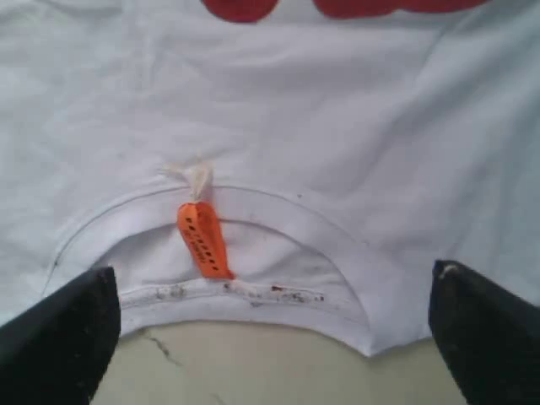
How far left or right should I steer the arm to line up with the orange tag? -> Probably 3.6 cm to the left.
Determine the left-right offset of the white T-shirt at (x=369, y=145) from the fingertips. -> 4.7 cm to the right, roughly.
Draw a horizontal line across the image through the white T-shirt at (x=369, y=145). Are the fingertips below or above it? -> In the image, the fingertips are below the white T-shirt at (x=369, y=145).
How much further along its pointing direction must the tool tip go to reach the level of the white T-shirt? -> The white T-shirt: 9.1 cm.
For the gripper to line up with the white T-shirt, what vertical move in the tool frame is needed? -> 1.9 cm up in the wrist view.
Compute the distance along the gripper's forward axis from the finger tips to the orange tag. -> Something like 8.2 cm.
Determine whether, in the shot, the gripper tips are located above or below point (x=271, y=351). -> The gripper tips appear above point (x=271, y=351) in the shot.
